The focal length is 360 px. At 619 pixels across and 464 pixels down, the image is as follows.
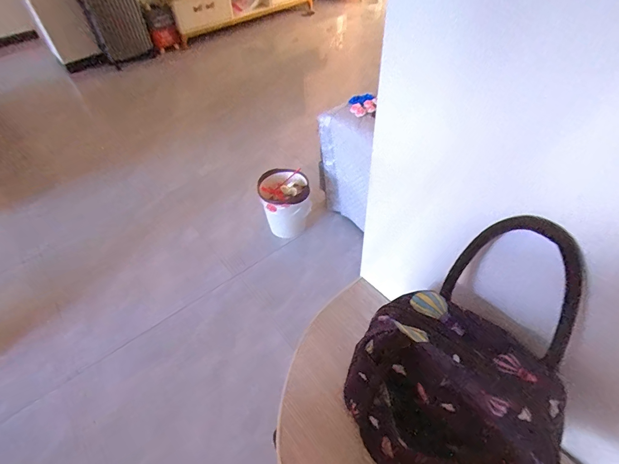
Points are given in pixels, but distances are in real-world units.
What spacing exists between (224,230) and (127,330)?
650mm

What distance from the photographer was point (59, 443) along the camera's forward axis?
4.462ft

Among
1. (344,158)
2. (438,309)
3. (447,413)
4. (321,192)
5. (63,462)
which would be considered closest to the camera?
(447,413)

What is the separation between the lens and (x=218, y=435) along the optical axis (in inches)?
56.84

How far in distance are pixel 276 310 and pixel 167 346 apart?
1.641 ft

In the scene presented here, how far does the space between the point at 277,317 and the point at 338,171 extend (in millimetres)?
805

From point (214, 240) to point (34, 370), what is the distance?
0.923 meters

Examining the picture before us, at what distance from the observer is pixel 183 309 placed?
1.673m

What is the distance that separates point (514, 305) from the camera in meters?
0.392

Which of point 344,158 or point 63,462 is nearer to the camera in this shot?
point 63,462

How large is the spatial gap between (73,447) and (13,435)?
20.4 cm

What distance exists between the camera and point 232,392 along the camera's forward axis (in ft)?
4.939

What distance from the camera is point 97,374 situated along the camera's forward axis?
1475mm

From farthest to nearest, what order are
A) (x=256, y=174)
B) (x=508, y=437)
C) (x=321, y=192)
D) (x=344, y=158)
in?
(x=256, y=174) > (x=321, y=192) > (x=344, y=158) > (x=508, y=437)

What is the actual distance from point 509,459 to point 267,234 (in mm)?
1628

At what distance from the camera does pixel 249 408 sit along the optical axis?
4.860 ft

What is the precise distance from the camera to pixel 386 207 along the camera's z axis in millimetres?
541

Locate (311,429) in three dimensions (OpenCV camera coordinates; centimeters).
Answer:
(0.3, 26.9, 48.5)

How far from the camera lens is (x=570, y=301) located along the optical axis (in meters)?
0.321

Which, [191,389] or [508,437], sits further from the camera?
[191,389]

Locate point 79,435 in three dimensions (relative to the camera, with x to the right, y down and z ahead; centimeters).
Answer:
(-90.0, 79.6, 139.3)

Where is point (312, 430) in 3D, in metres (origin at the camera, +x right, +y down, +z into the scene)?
(0.004, 0.269, 0.484)

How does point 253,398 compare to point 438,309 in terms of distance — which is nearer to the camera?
point 438,309
